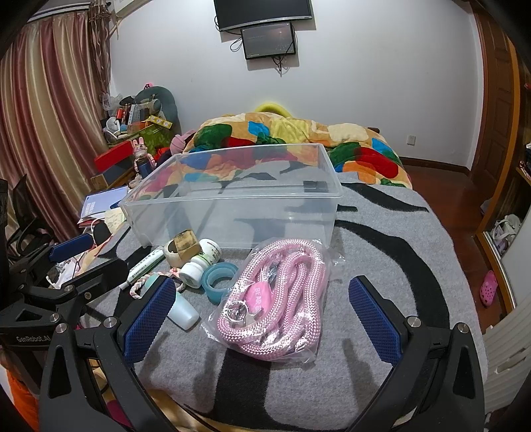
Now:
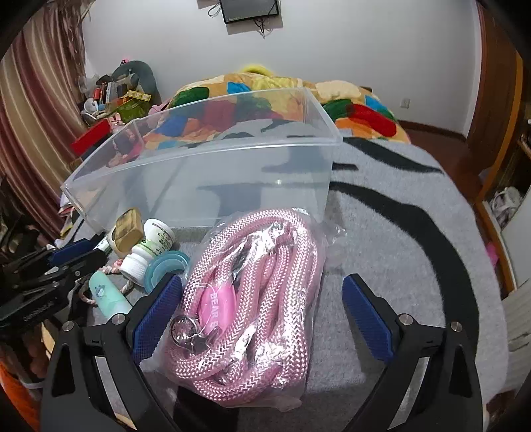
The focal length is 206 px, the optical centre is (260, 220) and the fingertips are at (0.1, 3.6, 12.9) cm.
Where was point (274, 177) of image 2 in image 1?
[294, 216]
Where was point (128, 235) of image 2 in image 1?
[190, 248]
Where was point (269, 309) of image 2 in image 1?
[293, 301]
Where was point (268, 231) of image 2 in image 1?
[291, 253]
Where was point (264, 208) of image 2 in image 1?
[287, 237]
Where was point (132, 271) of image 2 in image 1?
[192, 275]
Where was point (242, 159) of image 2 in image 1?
[269, 203]
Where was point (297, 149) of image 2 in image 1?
[311, 199]
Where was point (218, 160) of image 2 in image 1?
[250, 202]
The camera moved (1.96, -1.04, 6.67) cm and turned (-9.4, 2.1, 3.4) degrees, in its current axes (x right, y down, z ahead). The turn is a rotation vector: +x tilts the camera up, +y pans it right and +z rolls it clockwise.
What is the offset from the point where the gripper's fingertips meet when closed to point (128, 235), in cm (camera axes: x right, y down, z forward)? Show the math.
Same point in image 1: (190, 248)
Lens distortion: too large to triangulate
Depth by eye: about 12.5 cm
Right of the camera: about -9.5 cm
Down from the camera: about 1.1 cm
Offset = (right, down, depth) - fingertips = (-9.5, 1.1, 12.5) - (0.1, 3.6, 12.9) = (-9.6, -2.5, -0.4) cm
Between the fingers? no
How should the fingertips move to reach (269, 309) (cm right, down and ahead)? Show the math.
Same point in image 1: (293, 301)
Lens distortion: small
Corrected for the turn = (293, 301) rotated by (9.4, -2.1, -3.4) degrees = (287, 262)
Disparity in y = 262 - 309 = -47 px
Pixels from centre = 262 - 220 = 42 px
Depth = (focal length * move down - pixels from centre * move ahead) / disparity = (206 * (-1.04) - 42 * 6.67) / (-47) = (-214.24 - 280.14) / (-47) = -494.38 / (-47) = 10.5 cm
Right of the camera: about 0.5 cm
Down from the camera: about 4.8 cm
Offset = (right, down, depth) - fingertips = (0.5, 4.8, 10.5) - (0.1, 3.6, 12.9) = (0.4, 1.2, -2.4) cm
Between the fingers? maybe
